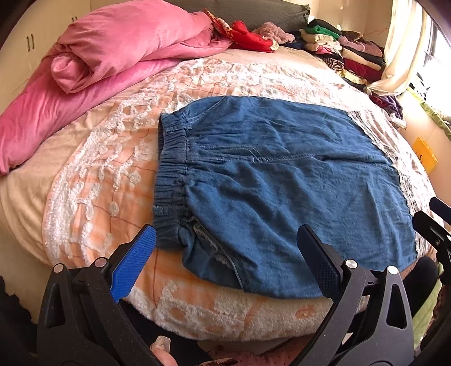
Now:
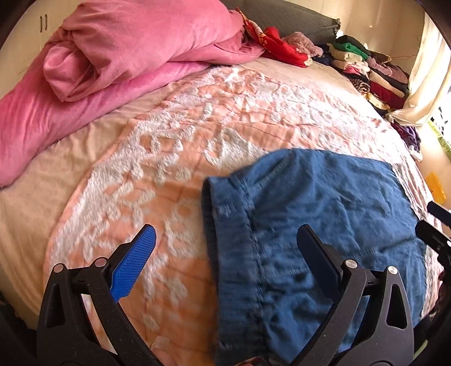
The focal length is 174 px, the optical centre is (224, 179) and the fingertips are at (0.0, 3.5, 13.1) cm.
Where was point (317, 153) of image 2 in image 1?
[250, 97]
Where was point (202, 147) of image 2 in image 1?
[164, 107]
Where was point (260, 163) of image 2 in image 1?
[196, 104]
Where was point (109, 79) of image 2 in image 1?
[101, 73]
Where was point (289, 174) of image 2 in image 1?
[220, 109]
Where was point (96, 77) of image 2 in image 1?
[92, 74]
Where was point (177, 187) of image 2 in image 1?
[145, 130]
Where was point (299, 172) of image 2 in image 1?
[228, 107]
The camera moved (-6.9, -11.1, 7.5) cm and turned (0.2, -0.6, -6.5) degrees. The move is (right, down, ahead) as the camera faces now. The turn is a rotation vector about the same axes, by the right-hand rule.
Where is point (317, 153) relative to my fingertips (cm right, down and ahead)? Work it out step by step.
In image 1: (250, 97)
Lens distortion: too large to triangulate
Depth ≈ 23.6 cm
Right of the camera ≈ 14.1 cm
Down from the camera ≈ -4.1 cm
Offset = (right, down, depth) - fingertips = (14.1, -4.1, 23.6) - (0.0, 3.5, 13.1) = (14.1, -7.6, 10.5) cm
Between the fingers? no
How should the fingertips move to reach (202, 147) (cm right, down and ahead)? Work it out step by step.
In image 1: (164, 107)
Lens distortion: too large to triangulate
Depth ≈ 23.3 cm
Right of the camera ≈ -3.1 cm
Down from the camera ≈ -4.4 cm
Offset = (right, down, depth) - fingertips = (-3.1, -4.4, 23.3) - (0.0, 3.5, 13.1) = (-3.1, -7.9, 10.2) cm
Between the fingers? no
